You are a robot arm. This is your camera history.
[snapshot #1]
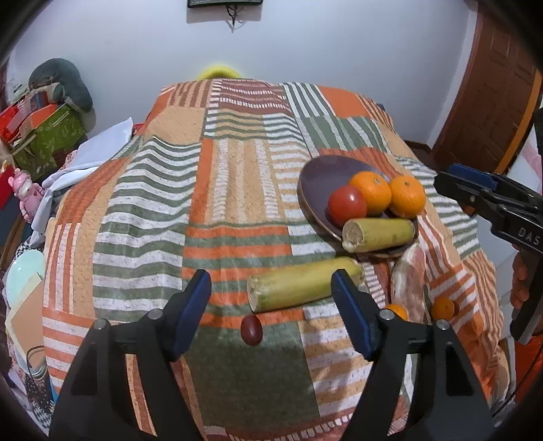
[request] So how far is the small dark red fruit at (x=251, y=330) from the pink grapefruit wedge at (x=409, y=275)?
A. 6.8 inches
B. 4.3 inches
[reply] A
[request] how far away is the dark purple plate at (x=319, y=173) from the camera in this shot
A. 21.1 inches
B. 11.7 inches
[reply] B
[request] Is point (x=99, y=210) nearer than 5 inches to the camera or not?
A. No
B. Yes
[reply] A
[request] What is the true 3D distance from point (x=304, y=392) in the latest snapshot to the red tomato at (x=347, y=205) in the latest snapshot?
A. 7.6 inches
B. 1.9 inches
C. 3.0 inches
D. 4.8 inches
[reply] A
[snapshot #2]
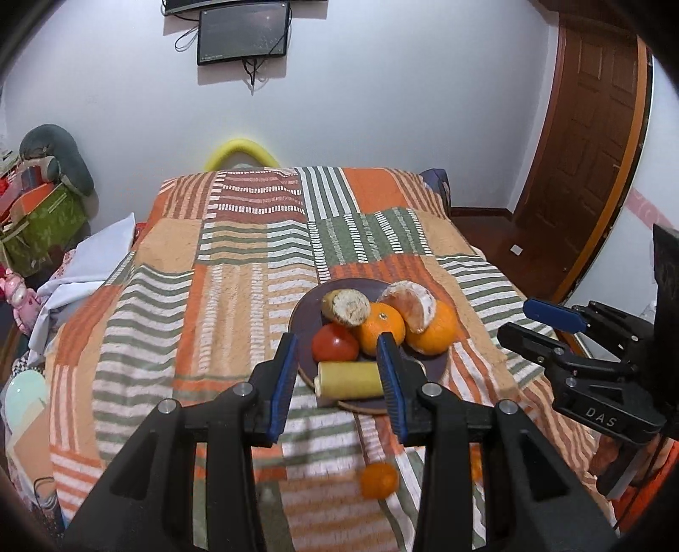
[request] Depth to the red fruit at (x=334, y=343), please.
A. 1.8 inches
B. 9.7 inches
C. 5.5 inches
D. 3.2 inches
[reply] B
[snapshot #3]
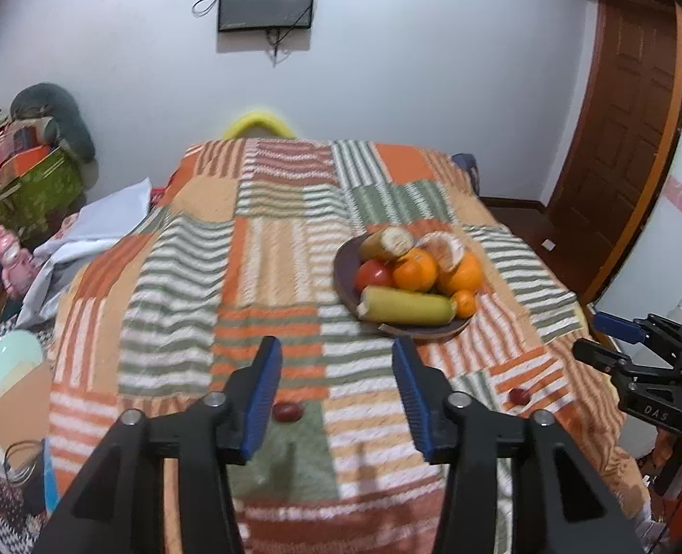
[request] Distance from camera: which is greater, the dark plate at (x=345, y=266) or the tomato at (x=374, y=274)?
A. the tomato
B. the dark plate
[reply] B
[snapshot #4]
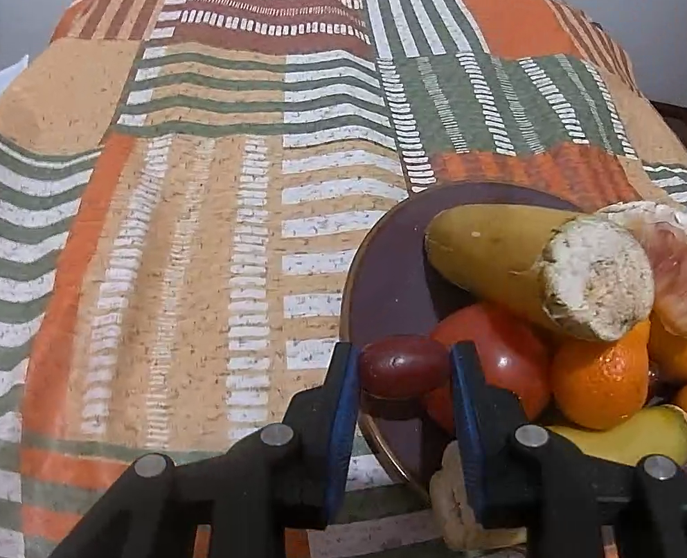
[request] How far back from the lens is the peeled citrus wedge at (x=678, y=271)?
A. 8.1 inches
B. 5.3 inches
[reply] B
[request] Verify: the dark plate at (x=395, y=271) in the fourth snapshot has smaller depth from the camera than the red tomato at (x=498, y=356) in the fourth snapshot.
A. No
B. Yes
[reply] A
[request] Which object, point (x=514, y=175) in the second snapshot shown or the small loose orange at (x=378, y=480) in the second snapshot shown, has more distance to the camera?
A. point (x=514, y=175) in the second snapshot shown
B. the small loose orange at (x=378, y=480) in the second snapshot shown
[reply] A
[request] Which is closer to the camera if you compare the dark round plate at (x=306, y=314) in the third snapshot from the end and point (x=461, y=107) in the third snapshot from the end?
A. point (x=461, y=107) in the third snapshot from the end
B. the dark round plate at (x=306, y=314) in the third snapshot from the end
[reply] B
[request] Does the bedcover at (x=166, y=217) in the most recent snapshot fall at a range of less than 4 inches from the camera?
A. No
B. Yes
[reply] A
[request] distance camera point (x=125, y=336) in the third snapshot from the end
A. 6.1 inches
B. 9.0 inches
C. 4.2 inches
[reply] B
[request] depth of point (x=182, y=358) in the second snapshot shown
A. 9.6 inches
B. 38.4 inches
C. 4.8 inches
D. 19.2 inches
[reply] A
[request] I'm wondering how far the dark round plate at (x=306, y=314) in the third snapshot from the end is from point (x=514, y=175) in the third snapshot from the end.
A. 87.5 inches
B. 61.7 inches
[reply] A
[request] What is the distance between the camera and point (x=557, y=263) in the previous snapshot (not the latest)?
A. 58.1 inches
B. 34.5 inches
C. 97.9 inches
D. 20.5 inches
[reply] A
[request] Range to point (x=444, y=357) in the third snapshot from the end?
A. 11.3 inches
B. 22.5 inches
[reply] A
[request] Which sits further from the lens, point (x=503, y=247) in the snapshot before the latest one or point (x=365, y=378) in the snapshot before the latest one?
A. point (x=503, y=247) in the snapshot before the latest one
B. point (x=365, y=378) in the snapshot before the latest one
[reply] A
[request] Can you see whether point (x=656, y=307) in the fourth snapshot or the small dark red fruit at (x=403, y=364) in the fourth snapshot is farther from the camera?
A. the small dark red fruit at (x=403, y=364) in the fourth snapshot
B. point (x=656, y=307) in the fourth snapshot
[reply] B
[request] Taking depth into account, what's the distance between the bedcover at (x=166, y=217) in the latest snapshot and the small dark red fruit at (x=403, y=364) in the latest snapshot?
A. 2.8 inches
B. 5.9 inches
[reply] B
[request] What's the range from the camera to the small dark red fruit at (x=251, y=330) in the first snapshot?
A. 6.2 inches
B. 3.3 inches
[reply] A
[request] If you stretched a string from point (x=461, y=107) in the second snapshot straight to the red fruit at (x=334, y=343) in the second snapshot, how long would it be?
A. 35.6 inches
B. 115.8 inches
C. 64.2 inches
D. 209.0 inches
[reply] C
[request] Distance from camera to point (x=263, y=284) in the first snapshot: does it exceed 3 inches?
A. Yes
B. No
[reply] A
